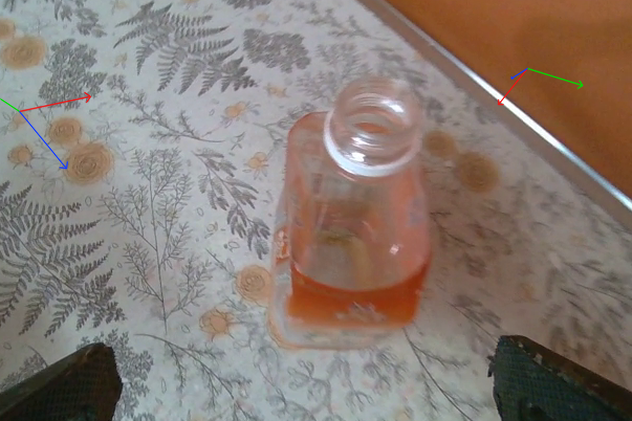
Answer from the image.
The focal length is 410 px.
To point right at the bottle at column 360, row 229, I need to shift 0.8 inches to the right and 0.2 inches up.
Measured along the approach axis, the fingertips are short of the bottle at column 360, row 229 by 2.3 inches.
